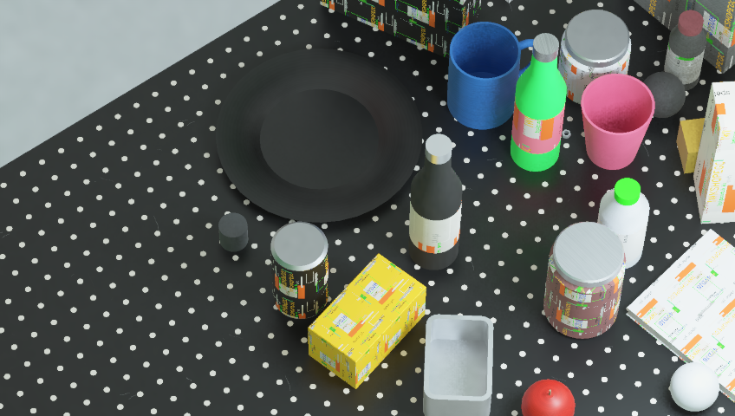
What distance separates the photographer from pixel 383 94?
348.9 cm

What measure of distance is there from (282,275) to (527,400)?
12.43 inches

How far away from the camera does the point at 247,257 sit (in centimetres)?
338.0

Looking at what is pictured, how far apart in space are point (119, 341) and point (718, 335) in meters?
0.704

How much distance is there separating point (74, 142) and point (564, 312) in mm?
649

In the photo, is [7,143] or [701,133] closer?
[701,133]

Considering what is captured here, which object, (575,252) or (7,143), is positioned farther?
(7,143)

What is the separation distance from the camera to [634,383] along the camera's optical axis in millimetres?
3295

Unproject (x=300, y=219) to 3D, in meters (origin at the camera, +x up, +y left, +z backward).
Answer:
(-0.014, 0.081, -3.391)

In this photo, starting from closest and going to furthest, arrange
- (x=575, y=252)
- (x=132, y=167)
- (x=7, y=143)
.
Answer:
(x=575, y=252) → (x=132, y=167) → (x=7, y=143)

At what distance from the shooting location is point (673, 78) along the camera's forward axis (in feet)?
11.331

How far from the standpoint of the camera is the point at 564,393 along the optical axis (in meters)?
3.228

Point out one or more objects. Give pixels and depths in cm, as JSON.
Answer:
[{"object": "plate", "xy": [319, 135], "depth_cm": 346.6}, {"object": "cylinder", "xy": [233, 232], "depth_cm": 335.8}]

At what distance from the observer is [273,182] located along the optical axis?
342.5cm

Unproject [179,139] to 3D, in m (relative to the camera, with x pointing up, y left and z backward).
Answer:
(0.085, 0.230, -3.467)

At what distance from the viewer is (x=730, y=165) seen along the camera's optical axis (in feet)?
10.813

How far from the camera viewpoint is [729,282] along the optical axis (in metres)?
3.347

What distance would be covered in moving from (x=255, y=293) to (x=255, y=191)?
0.439ft
